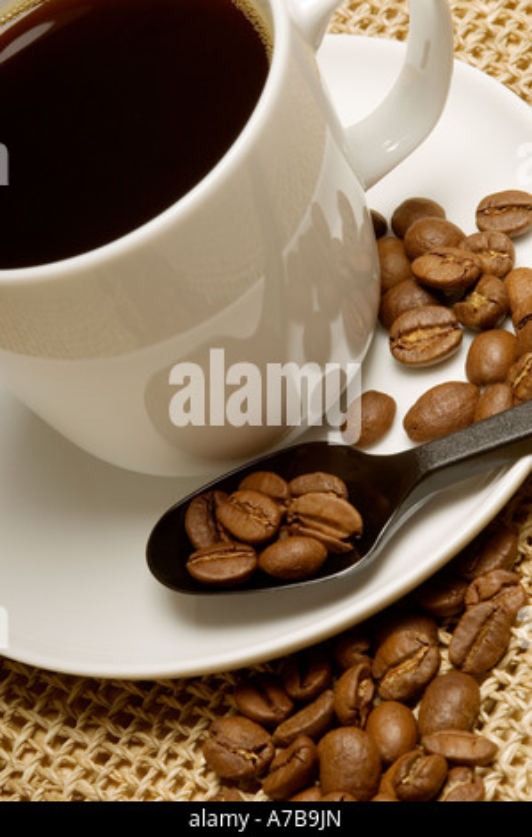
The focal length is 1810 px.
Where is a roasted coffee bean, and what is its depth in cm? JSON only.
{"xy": [404, 665], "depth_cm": 28.4}
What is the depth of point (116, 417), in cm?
28.6
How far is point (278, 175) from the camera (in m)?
0.266
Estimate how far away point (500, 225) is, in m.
0.309
